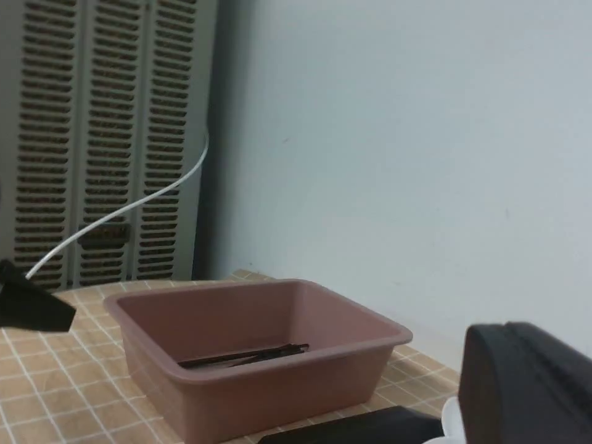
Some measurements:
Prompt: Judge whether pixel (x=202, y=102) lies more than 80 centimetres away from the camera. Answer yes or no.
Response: Yes.

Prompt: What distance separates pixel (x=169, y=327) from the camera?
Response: 68.4 centimetres.

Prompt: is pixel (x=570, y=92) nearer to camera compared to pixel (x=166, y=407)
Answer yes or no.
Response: No.

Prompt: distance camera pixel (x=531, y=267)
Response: 67.2 centimetres.

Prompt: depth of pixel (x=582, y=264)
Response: 62.9 centimetres.

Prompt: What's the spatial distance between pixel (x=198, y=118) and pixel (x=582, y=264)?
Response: 76.1 centimetres.

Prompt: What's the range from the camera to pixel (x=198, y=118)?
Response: 113.1 centimetres.

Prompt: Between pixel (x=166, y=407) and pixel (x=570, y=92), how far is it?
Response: 53.8 centimetres.

